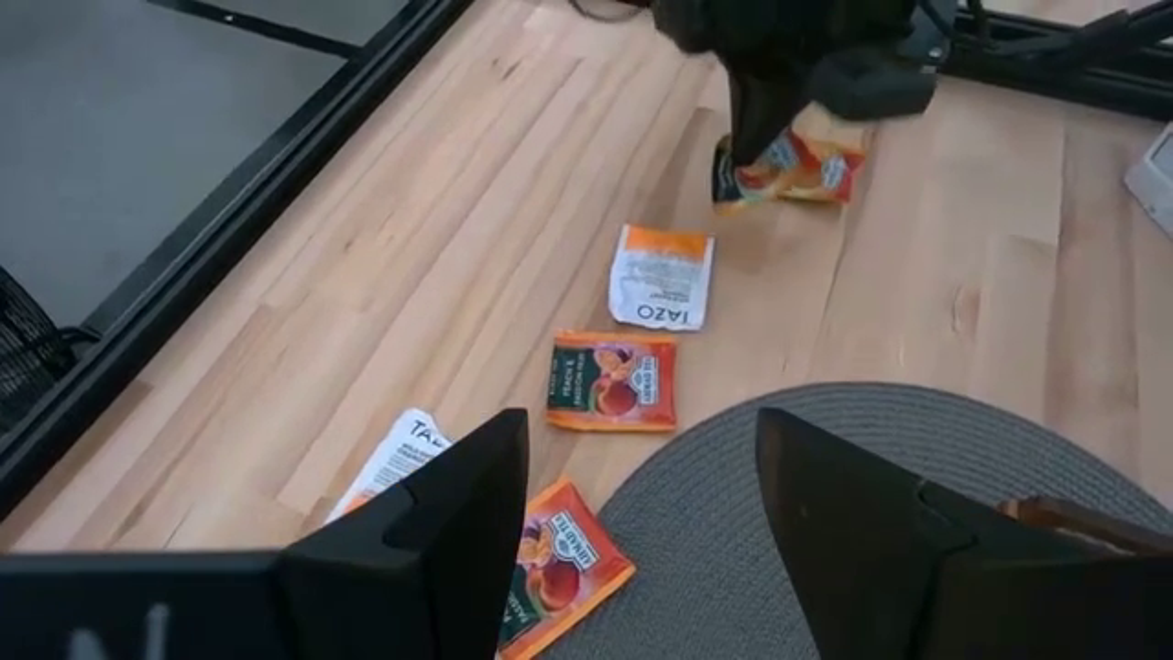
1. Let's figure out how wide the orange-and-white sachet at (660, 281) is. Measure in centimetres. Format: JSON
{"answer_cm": 6.5}
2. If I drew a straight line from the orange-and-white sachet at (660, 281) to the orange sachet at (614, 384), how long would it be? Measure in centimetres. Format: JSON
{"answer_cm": 8.0}
